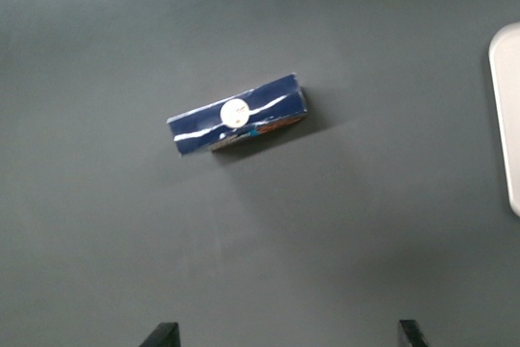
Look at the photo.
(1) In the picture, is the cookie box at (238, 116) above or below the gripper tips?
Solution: above
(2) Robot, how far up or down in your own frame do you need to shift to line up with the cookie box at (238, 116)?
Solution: up: 102mm
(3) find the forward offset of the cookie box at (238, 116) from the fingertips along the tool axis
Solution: roughly 269mm
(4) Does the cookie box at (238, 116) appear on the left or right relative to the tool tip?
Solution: left
